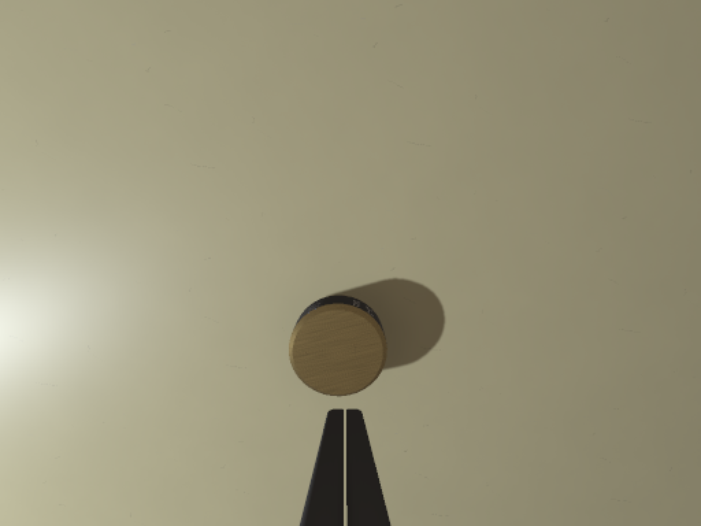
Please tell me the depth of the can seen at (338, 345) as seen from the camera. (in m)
Estimated at 0.275 meters.
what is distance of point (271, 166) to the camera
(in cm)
28.4 centimeters or so.
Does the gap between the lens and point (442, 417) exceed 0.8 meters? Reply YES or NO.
NO
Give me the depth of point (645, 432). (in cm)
Its depth is about 32.9 centimeters.
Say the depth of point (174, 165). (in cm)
I'd estimate 28.4 centimeters.
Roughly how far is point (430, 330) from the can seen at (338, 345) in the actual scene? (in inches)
Roughly 3.7 inches in a straight line.
